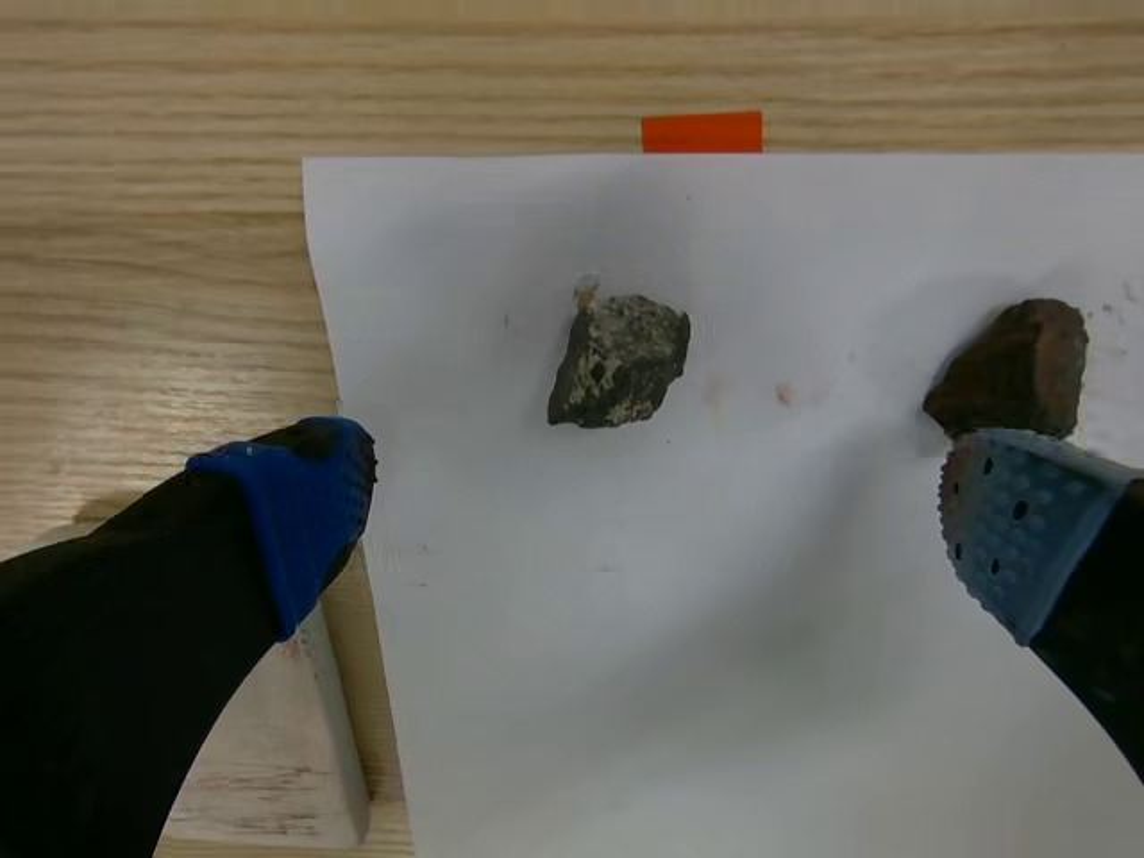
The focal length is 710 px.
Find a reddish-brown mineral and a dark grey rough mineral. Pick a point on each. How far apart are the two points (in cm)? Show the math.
Reddish-brown mineral: at (1016, 363), depth ≈ 11.9 cm
Dark grey rough mineral: at (617, 356), depth ≈ 11.6 cm
Offset in the image plane ≈ 6.8 cm
Depth offset = 11.9 − 11.6 = 0.3 cm
Straight-line distance = √(offset in the image plane² + depth offset²) = √(6.8² + 0.3²) = 6.8 cm
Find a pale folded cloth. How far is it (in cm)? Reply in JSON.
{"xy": [269, 769], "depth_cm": 18.0}
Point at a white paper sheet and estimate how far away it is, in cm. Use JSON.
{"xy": [592, 678], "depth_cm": 17.6}
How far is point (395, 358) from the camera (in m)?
0.141
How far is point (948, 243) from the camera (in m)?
0.125
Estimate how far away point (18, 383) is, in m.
0.150
